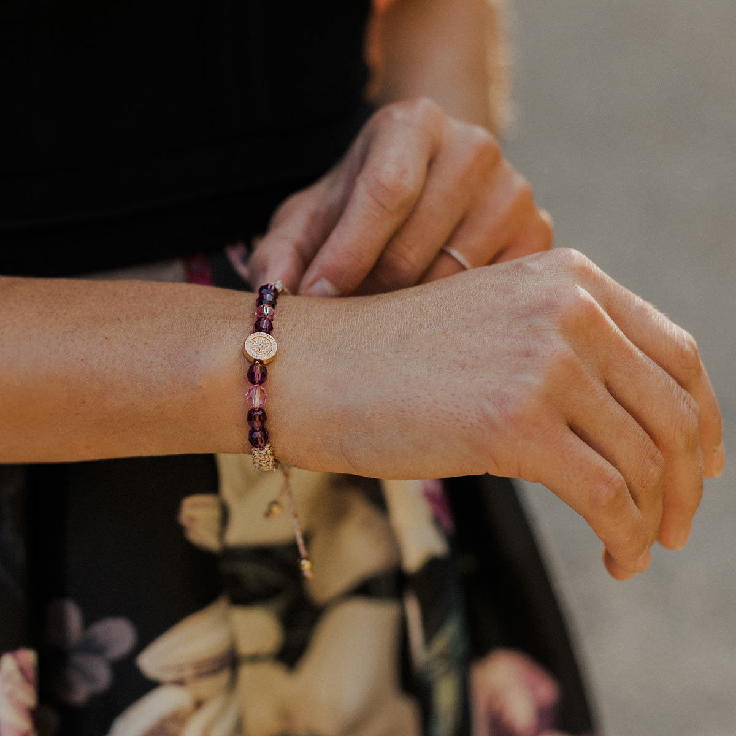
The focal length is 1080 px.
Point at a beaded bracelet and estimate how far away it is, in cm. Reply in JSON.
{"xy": [256, 413], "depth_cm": 33.7}
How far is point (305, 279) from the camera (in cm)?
37.3
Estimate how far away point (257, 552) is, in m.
0.41
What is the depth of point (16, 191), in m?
0.38
